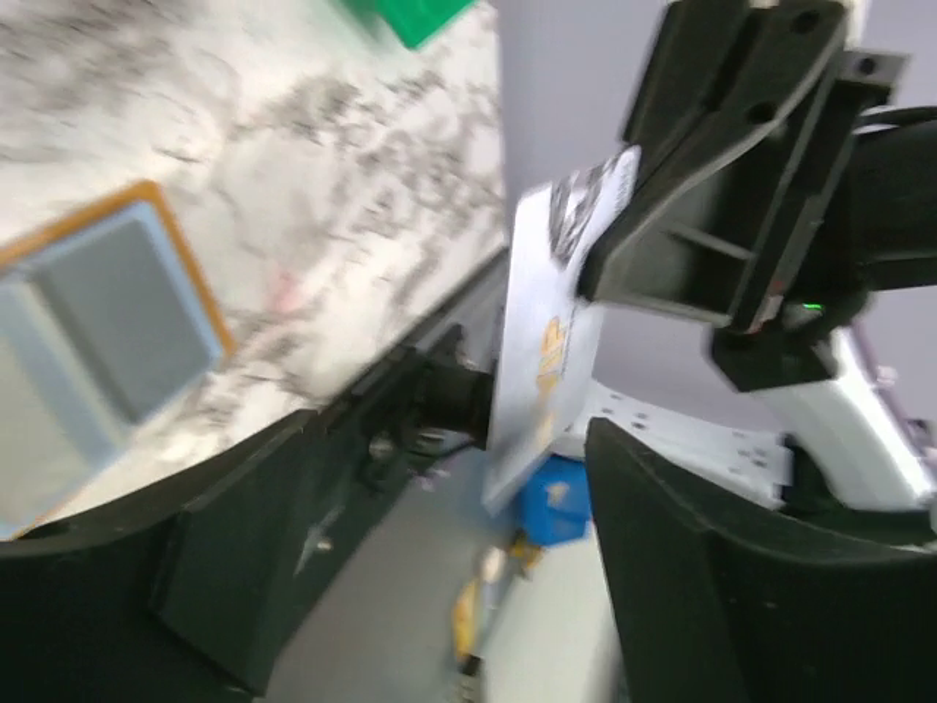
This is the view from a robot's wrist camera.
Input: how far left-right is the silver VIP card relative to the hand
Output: right: 2.6 centimeters
